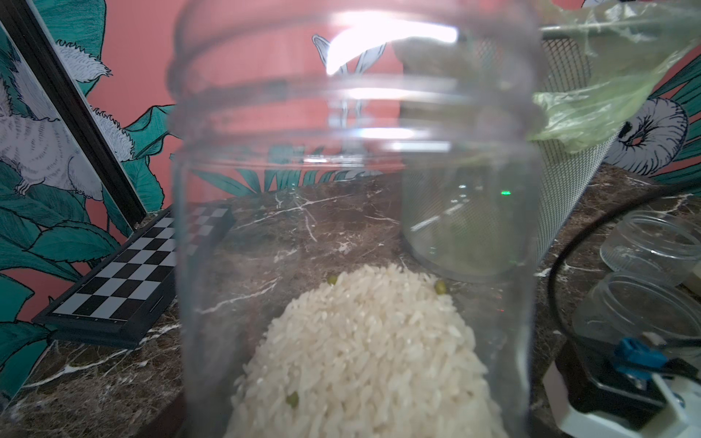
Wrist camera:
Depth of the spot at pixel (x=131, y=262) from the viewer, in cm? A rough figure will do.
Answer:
Approximately 37 cm.
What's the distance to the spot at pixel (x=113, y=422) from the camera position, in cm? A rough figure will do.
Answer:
Roughly 24 cm from the viewpoint.
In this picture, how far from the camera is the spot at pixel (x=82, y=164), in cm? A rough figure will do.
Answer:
About 47 cm from the camera.
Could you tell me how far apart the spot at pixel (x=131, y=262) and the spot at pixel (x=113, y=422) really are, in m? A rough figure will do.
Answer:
That's roughly 0.20 m.
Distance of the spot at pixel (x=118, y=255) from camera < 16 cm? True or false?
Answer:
false
